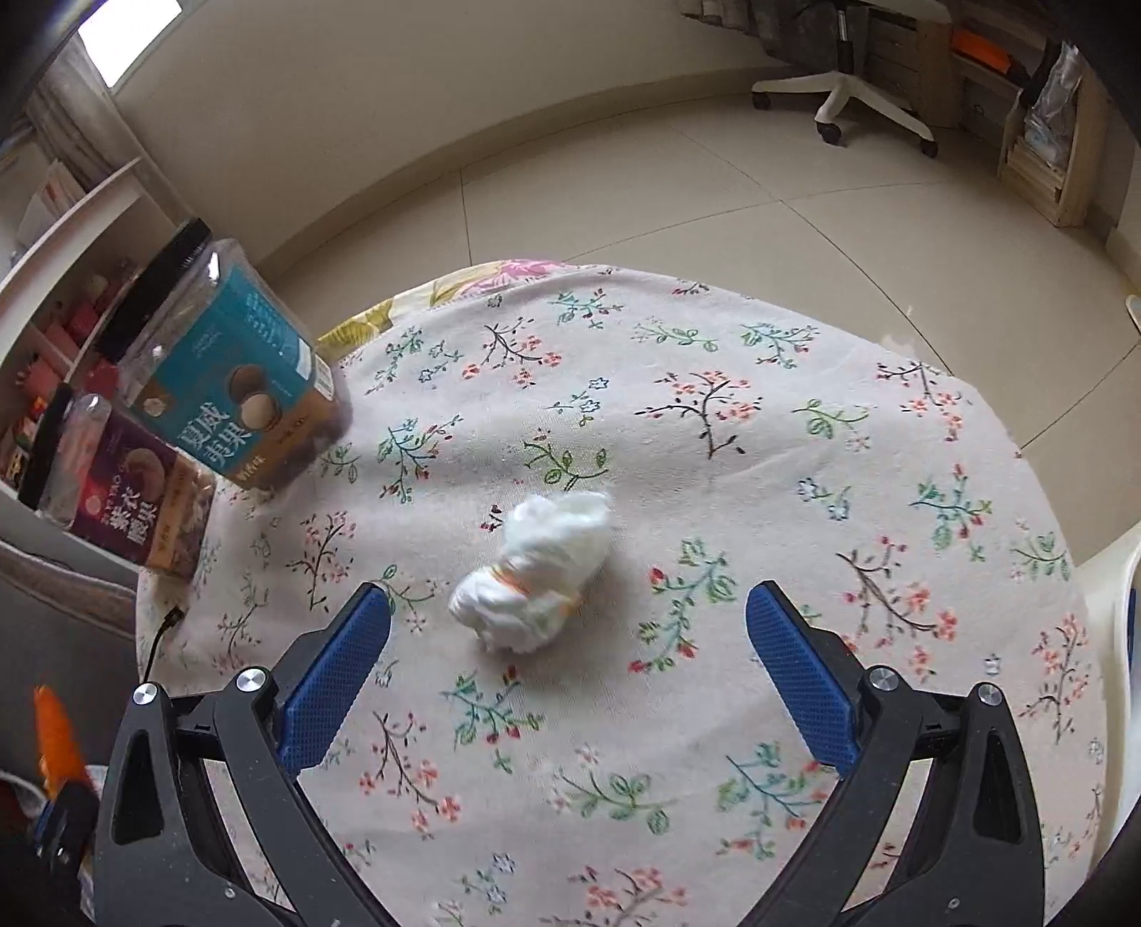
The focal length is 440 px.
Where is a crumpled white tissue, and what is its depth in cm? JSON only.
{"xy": [535, 571], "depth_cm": 14.1}
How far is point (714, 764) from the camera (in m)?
0.12
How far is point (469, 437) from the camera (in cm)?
19.8
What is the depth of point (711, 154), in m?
0.78
